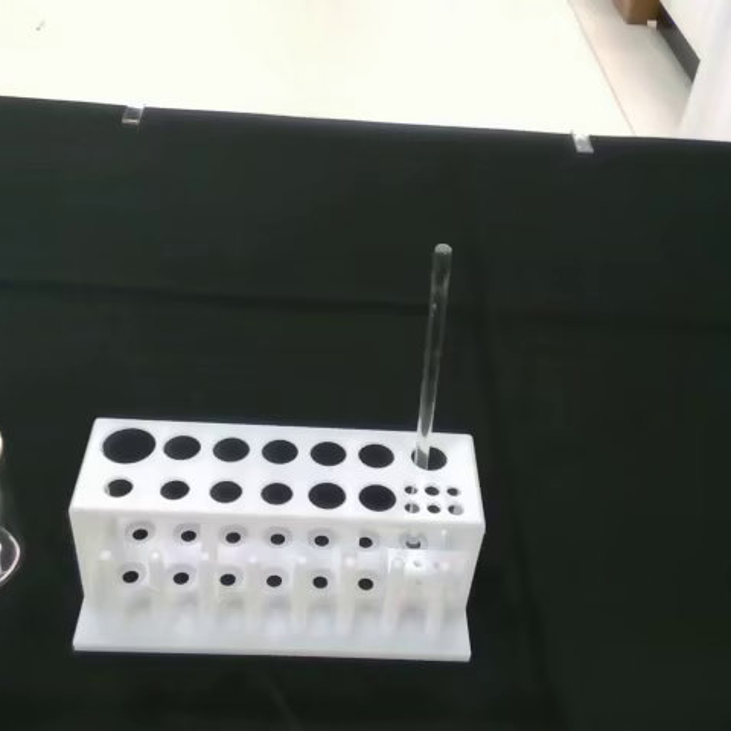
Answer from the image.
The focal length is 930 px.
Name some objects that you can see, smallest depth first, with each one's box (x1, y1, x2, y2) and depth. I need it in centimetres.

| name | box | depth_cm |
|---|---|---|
| glass stirring rod | [414, 244, 452, 469] | 44.7 |
| white plastic test tube rack | [70, 419, 484, 661] | 51.4 |

